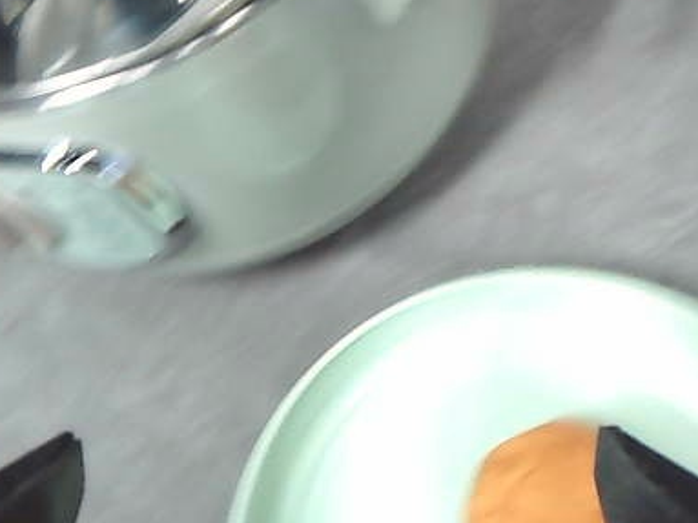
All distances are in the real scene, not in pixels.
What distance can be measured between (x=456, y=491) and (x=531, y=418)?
0.037m

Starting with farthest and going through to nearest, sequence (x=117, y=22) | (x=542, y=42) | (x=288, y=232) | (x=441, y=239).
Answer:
1. (x=117, y=22)
2. (x=542, y=42)
3. (x=441, y=239)
4. (x=288, y=232)

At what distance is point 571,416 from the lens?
0.944 feet

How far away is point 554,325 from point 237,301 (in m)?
0.135

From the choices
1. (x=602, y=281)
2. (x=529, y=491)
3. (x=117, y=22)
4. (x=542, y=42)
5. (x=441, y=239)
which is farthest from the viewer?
(x=117, y=22)

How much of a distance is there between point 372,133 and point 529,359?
0.099 metres

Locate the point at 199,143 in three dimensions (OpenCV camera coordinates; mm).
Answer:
(-47, -37, 258)

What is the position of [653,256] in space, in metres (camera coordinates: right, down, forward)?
(0.113, -0.002, 0.307)

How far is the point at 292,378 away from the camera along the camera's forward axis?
0.330m

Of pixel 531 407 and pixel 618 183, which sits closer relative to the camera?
pixel 531 407

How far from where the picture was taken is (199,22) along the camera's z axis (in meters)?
0.234

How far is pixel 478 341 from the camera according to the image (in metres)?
0.301

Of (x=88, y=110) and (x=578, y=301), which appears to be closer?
(x=88, y=110)

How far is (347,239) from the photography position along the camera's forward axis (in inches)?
13.77

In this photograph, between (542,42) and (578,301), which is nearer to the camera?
(578,301)

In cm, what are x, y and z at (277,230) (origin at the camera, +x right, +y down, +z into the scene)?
(-2.6, -1.2, 30.6)

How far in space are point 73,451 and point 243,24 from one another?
0.484 feet

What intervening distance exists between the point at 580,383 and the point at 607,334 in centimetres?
2.0

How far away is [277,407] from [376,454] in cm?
4.8

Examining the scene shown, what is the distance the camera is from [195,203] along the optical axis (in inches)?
11.13

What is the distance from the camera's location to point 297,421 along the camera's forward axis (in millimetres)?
297

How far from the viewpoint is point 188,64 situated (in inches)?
9.25

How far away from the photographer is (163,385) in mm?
346
